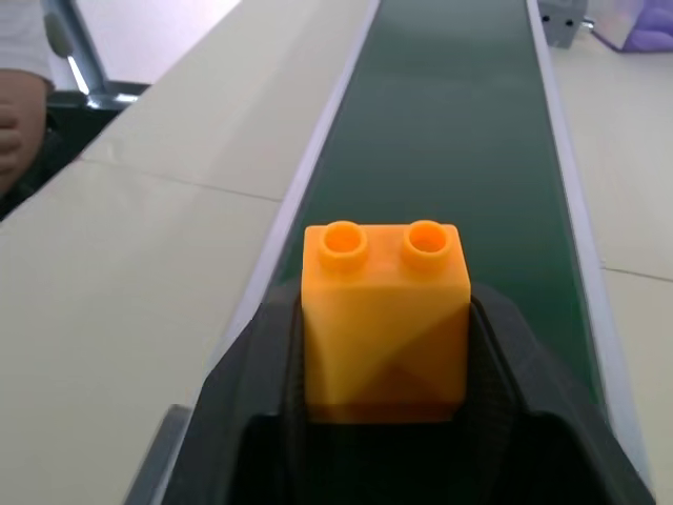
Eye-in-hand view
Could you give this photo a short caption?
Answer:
A gripper holds an orange toy block above a green strip with pale edges.
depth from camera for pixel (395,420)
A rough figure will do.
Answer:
83 millimeters
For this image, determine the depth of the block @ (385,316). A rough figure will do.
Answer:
78 millimeters
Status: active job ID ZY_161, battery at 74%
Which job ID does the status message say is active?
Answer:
ZY_161
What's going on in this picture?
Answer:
Dark gripper jaws are holding an orange two-stud toy brick over a long green strip on a pale tabletop, with part of a person's arm visible at the upper left.
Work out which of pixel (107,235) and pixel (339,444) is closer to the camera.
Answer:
pixel (339,444)
